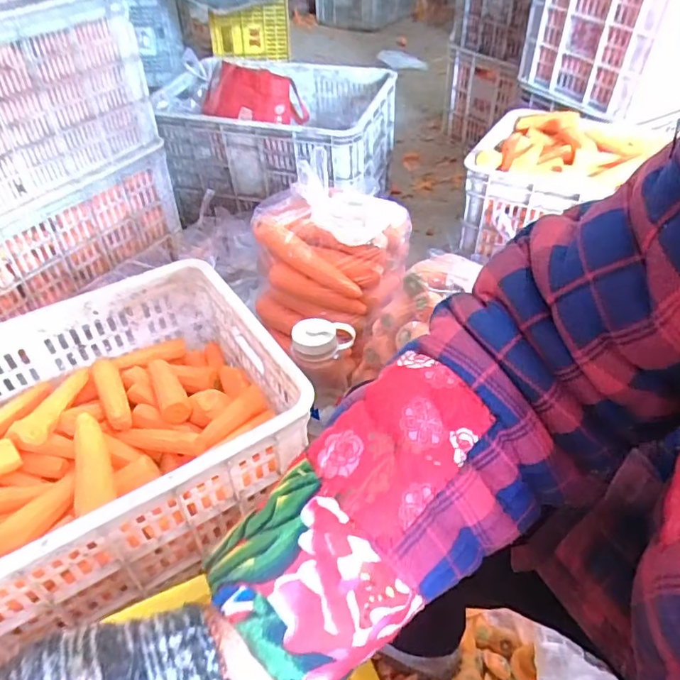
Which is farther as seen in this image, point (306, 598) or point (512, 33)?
point (512, 33)

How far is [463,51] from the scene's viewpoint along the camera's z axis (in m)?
1.590

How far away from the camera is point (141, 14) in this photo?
6.025 feet

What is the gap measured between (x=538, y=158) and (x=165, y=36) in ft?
4.817

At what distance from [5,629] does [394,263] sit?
714mm

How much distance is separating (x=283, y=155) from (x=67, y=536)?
2.856 feet

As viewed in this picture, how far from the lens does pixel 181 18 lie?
2227 mm

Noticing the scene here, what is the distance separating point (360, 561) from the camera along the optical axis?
0.215m

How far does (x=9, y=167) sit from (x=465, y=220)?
81.3 cm

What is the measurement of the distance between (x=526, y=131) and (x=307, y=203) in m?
0.598

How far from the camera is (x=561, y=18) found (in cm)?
120.8

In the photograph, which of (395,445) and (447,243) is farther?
(447,243)

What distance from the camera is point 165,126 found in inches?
46.69

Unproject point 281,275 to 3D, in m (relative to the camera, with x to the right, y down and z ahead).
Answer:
(-0.096, -0.106, 0.875)

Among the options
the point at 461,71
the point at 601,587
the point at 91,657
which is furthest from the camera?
the point at 461,71

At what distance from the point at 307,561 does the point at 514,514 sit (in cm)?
10.3

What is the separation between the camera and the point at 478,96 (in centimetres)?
155.3

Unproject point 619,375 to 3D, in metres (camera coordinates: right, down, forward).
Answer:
(0.118, 0.015, 0.225)

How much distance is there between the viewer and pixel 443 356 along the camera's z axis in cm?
25.4

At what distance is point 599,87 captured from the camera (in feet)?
3.870

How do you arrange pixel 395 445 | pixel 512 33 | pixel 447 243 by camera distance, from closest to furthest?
1. pixel 395 445
2. pixel 447 243
3. pixel 512 33

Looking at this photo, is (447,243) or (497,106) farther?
(497,106)

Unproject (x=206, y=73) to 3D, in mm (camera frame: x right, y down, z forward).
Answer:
(-325, -651, 1300)
